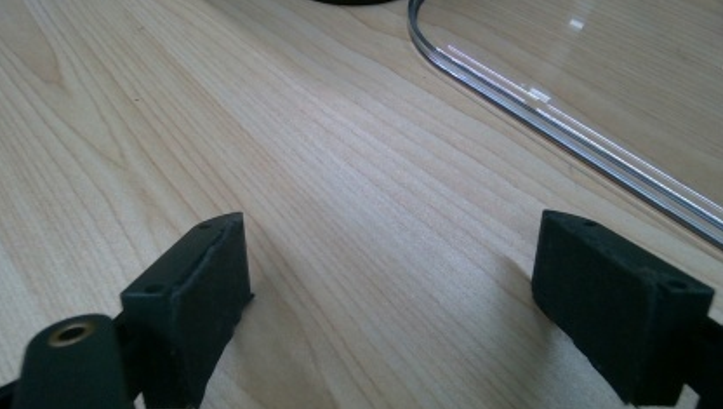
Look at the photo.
(1) Seen from the camera, which is farther off, the spot at (174, 61) or the spot at (46, 213)?
Solution: The spot at (174, 61).
(2) How far apart are the spot at (46, 213) and the spot at (291, 368) in real space, point to point (millimetres)? Roughly is fine.
Solution: 89 mm.
(3) Distance of the spot at (563, 32) from the lens (millimetres)? Roughly is fine.
Solution: 154 mm.
